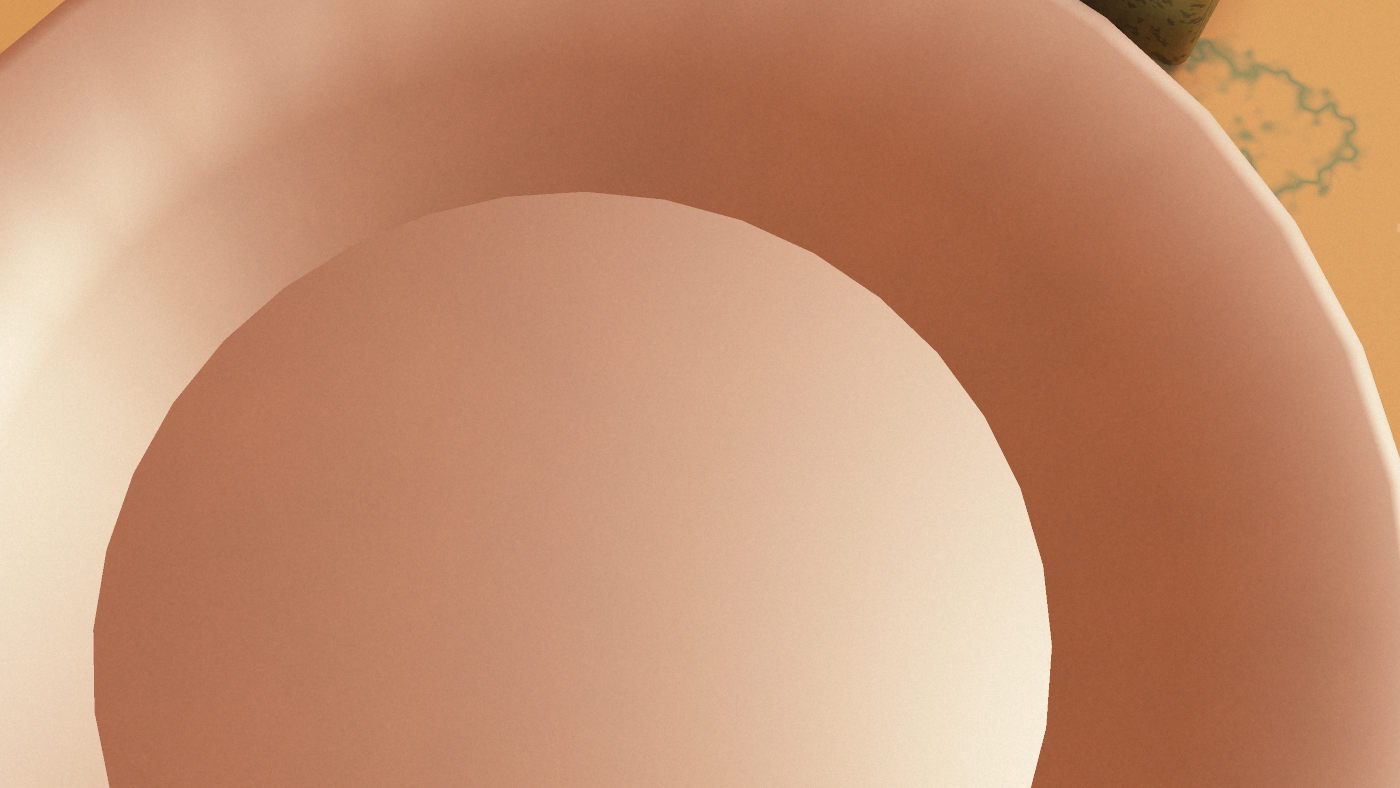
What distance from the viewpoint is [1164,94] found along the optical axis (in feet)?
1.641

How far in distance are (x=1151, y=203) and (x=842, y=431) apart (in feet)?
0.193

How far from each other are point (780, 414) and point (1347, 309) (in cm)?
9.2

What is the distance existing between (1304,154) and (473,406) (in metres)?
0.139

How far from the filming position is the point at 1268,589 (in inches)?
19.00

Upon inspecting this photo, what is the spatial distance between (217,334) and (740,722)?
10.1 cm

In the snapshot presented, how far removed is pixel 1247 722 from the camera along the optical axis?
477 millimetres

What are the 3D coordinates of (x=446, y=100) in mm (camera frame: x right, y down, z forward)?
(-40, -46, 511)

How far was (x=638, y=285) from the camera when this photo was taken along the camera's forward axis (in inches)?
19.98

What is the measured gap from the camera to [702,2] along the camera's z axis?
0.512 metres

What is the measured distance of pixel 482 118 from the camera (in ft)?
1.679

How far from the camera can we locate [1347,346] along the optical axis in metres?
0.488

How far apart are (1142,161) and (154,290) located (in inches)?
6.05

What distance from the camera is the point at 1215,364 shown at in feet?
1.617

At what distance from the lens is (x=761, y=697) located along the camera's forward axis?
48.7 cm

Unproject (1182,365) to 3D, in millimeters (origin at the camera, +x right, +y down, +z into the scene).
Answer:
(73, -4, 494)

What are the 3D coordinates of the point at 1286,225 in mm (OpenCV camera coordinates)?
(89, -26, 494)

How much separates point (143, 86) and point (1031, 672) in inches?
6.45
